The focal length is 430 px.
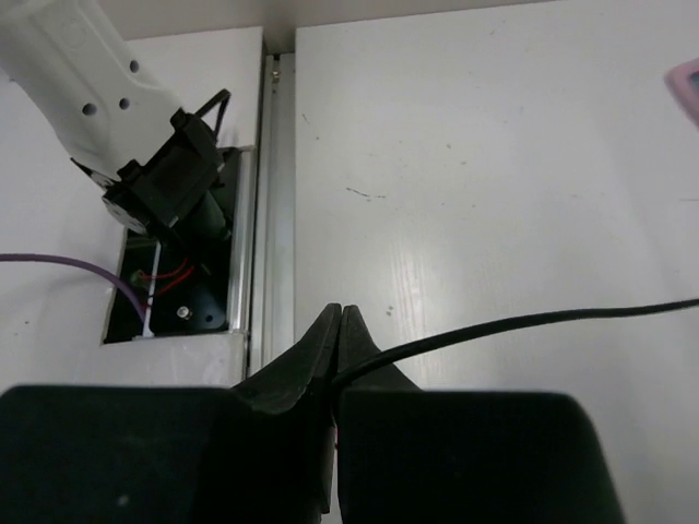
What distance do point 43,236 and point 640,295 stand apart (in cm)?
56.5

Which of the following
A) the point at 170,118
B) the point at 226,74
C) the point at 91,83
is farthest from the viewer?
the point at 226,74

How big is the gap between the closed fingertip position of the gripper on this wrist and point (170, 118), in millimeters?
203

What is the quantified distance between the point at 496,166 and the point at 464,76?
128mm

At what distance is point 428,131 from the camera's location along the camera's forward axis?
0.45 metres

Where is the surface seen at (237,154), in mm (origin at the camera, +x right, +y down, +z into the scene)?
(-128, -110, 450)

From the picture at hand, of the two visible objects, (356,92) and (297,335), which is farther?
(356,92)

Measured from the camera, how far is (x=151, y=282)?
15.42 inches

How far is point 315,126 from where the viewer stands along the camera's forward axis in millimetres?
468

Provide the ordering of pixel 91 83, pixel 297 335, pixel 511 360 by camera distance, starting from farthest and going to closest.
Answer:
1. pixel 297 335
2. pixel 511 360
3. pixel 91 83

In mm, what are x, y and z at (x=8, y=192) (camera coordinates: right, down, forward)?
(-379, -72, 458)

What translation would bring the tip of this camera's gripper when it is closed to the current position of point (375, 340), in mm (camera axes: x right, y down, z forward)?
(19, 49, 211)

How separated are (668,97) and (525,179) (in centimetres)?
19.1

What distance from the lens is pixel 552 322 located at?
13.91 inches

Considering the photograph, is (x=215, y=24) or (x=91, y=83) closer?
(x=91, y=83)

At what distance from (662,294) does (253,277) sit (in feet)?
1.17

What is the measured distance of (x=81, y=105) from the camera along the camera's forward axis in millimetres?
226

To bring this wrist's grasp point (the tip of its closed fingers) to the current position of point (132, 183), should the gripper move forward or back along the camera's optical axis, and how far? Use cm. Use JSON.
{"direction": "forward", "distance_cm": 11.8}

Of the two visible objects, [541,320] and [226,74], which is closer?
[541,320]

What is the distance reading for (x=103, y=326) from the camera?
382 mm

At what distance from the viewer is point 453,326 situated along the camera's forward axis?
360mm

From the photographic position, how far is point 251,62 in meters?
0.51

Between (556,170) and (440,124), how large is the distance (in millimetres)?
126

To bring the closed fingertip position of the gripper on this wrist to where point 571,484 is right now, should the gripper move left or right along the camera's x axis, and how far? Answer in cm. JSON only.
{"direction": "right", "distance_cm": 2.0}

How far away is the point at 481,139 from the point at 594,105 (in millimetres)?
130

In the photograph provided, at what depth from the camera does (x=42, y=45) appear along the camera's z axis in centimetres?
20.1

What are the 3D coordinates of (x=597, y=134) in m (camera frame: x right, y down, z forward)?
(0.244, -0.127, 0.434)
